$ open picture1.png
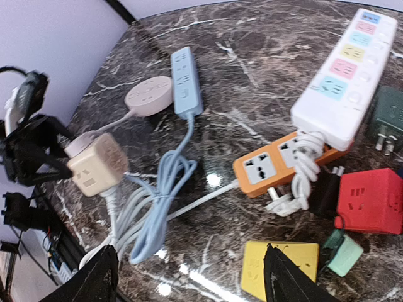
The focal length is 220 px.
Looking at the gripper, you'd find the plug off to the left in this shot.
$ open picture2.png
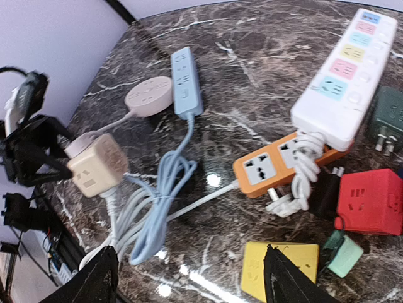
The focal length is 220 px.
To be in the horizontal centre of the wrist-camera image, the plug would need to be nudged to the right.
